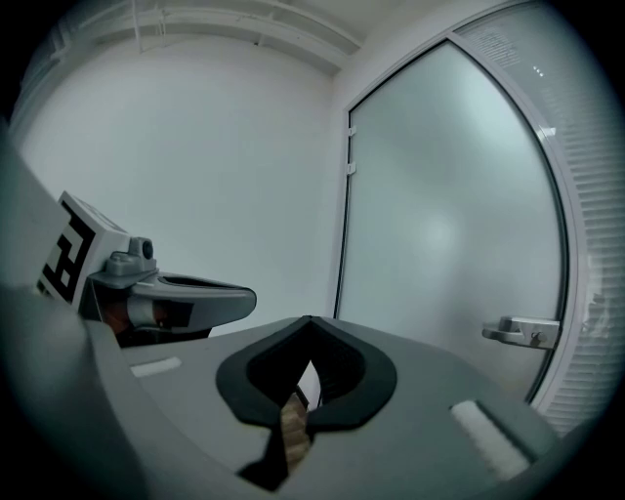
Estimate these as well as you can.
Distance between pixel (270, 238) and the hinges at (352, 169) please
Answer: 61.2 cm.
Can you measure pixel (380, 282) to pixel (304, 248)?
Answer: 42.2 cm.
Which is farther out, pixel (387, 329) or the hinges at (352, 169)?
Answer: The hinges at (352, 169).
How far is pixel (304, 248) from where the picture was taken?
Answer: 79.6 cm.
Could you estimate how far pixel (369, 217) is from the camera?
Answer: 65.3 cm.
